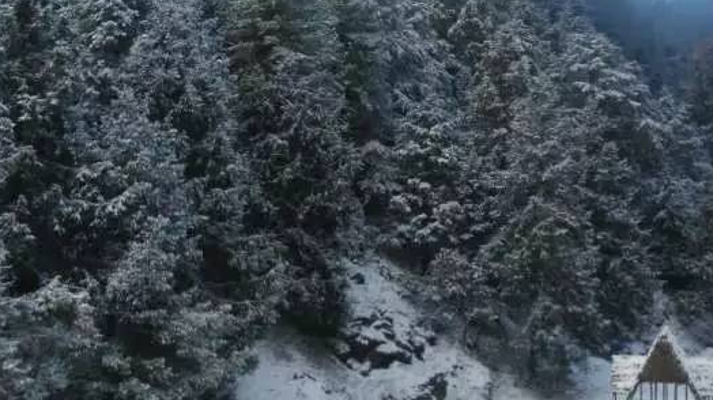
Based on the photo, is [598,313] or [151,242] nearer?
[151,242]

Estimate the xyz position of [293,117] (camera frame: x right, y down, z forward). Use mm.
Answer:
(-2650, -3529, 44187)

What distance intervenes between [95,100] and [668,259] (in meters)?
38.4

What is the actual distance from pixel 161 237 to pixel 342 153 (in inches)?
565

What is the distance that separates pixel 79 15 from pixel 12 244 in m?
11.3

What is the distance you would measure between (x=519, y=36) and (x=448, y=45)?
183 inches

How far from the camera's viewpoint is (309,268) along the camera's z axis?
44363 mm

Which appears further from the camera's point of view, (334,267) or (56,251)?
(334,267)

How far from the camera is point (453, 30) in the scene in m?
65.8

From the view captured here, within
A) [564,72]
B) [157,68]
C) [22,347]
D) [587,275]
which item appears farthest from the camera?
[564,72]

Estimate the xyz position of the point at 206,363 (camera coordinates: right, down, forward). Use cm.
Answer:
(-482, 531, 3378)

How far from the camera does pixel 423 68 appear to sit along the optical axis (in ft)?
194

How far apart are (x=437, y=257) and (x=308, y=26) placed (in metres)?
12.8

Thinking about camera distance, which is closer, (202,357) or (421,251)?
(202,357)

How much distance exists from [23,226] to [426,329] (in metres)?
22.3

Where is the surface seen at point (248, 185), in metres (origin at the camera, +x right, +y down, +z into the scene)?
(-4.23, -0.57, 41.15)

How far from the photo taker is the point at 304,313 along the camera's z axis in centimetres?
4503

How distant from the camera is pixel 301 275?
1735 inches

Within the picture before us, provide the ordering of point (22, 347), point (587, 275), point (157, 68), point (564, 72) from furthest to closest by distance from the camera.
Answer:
1. point (564, 72)
2. point (587, 275)
3. point (157, 68)
4. point (22, 347)

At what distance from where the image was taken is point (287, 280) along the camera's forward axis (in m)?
42.3

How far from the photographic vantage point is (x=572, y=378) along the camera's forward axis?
5094 cm

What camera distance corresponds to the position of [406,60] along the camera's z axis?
5829 cm

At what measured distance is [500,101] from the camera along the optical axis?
57.1 meters
